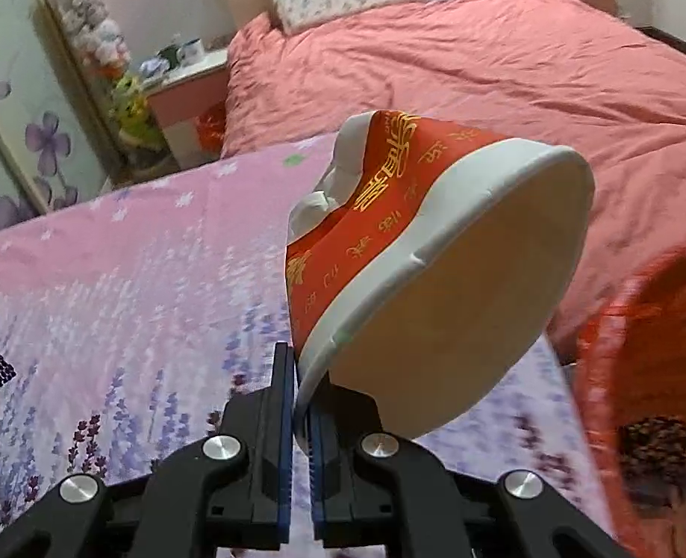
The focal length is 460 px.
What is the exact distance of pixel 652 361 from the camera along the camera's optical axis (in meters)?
0.32

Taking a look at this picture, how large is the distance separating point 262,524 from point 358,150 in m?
0.11

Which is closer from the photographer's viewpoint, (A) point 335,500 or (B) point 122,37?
(A) point 335,500

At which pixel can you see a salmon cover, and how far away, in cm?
(526,78), 102.5 cm

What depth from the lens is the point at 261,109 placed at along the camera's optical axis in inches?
47.04

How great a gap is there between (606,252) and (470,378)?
1.746 ft

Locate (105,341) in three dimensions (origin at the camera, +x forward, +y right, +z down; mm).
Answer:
(296, -168, 47)

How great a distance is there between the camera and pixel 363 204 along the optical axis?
12.4 cm

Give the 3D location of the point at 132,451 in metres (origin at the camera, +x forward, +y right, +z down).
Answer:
(0.227, -0.115, 0.099)

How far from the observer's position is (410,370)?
15.4 centimetres

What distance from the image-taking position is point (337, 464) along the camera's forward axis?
0.08 meters

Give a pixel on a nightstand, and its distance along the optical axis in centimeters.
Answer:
[190, 86], 176.5 centimeters

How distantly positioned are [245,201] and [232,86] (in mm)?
1203

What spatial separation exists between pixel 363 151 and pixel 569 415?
157 mm

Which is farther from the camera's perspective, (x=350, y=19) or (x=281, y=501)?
(x=350, y=19)

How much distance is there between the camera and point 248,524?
0.07 metres

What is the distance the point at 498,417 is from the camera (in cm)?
20.5

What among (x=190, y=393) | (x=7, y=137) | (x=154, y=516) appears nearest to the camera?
(x=154, y=516)

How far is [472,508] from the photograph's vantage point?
0.07 meters

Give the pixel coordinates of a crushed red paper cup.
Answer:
(422, 265)
